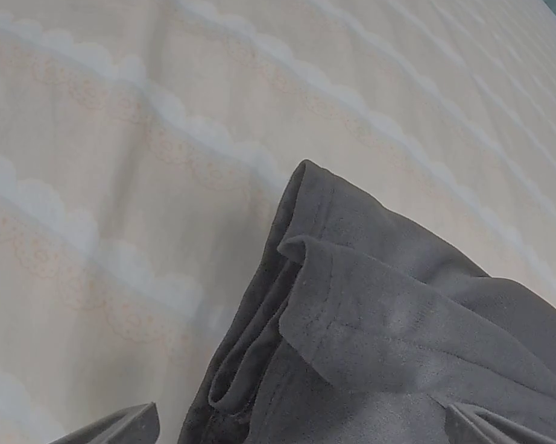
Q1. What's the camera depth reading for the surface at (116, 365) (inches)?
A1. 4.4

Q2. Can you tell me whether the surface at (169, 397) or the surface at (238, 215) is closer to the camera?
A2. surface at (169, 397)

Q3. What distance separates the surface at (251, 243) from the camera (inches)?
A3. 5.7

